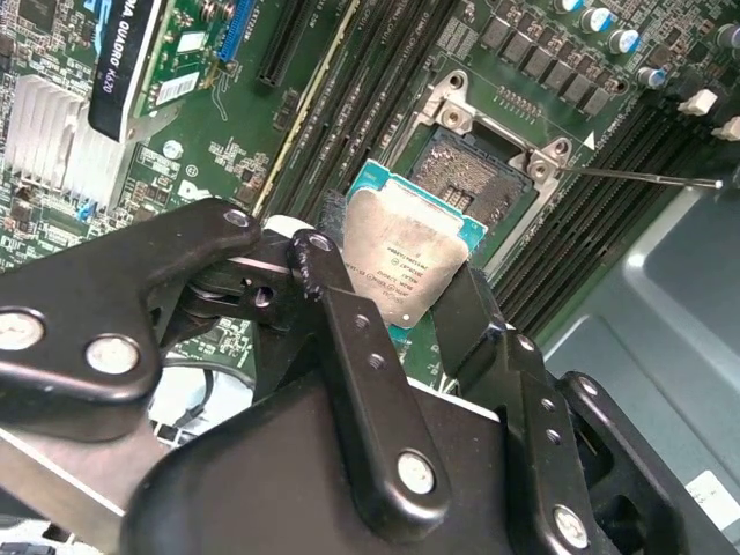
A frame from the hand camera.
Q: Next, the distance between the spot at pixel x=604, y=22 and the single cpu at x=406, y=259.
A: ~4.9in
Q: Next, the distance between the spot at pixel x=254, y=445 and the spot at pixel x=313, y=365.
A: ~1.2in
Q: Next, the distance between the spot at pixel x=698, y=371 and the spot at pixel x=537, y=331.
A: ~3.3in
Q: Next, the distance between the spot at pixel x=607, y=482 and the spot at pixel x=101, y=322.
A: ~4.0in
Q: Along the viewing direction, how far away is the spot at pixel x=604, y=22?
A: ~6.8in
Q: I want to know how far the single cpu at x=406, y=259 is from the camera.
A: ~5.8in
